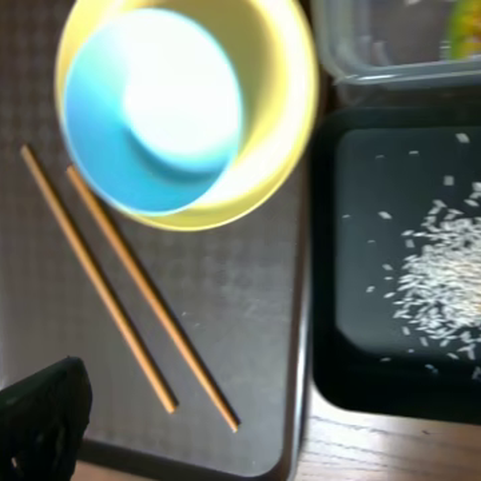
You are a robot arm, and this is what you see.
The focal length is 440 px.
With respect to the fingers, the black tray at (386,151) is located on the right.
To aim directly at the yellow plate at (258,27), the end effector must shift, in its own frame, up.
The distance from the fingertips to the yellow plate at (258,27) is 25 cm.
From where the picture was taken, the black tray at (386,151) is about 28 cm away.
